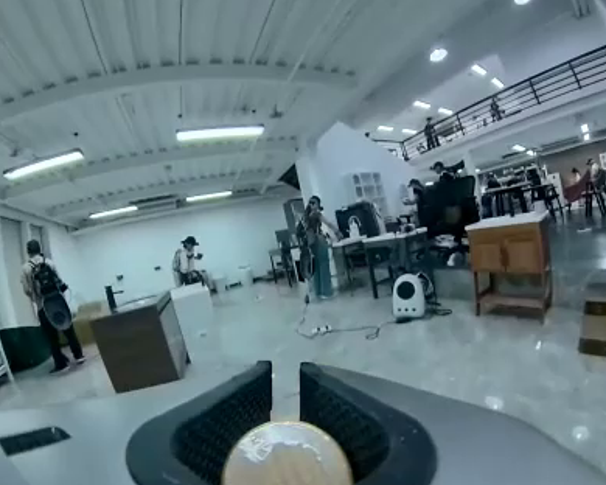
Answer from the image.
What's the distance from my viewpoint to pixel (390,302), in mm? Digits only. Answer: 2713
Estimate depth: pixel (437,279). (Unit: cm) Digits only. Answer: 252.0
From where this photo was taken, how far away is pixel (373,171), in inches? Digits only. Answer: 211.0
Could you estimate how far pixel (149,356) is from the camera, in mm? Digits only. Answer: 1264
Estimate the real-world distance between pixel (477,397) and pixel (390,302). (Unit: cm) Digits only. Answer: 178.5
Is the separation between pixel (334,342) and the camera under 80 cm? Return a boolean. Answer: false
